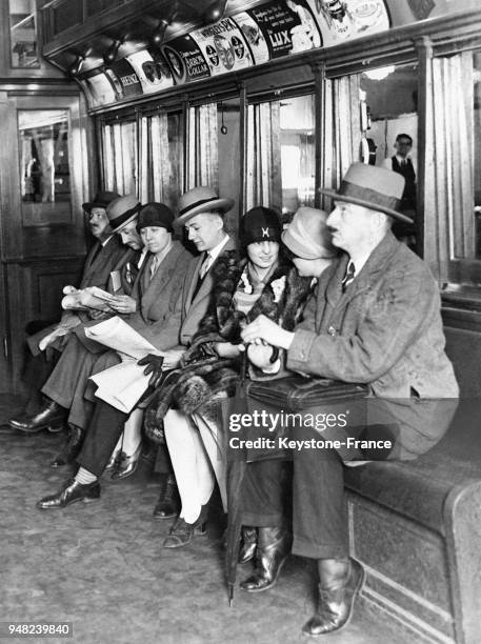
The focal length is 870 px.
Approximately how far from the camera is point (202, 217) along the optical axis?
510cm

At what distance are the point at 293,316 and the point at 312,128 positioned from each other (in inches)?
61.4

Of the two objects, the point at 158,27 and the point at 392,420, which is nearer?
the point at 392,420

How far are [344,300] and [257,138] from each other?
7.76 feet

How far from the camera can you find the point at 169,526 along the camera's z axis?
4664mm

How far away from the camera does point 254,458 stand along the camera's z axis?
147 inches

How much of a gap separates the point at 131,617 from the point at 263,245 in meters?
1.89

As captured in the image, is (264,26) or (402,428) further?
(264,26)

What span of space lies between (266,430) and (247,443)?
0.42 ft

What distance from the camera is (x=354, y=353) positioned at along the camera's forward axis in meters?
3.49

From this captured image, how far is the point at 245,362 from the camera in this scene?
4137 millimetres

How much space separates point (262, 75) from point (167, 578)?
126 inches

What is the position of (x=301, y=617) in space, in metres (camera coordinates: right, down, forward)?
(0.25, 1.21, 3.59)

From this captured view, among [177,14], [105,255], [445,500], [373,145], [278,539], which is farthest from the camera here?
[105,255]

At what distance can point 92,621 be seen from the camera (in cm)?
360

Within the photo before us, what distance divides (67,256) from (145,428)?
152 inches

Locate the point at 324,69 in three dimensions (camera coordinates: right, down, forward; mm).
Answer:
(478, -1432, 4961)

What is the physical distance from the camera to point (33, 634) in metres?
3.46

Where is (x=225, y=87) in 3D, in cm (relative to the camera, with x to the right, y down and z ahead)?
(-10, -162, 603)

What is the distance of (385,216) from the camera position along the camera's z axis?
3729 millimetres

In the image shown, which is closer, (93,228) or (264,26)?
(264,26)

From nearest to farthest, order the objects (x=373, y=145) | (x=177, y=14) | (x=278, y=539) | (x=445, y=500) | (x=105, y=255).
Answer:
(x=445, y=500) → (x=278, y=539) → (x=373, y=145) → (x=177, y=14) → (x=105, y=255)

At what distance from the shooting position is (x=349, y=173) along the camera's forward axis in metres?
3.72
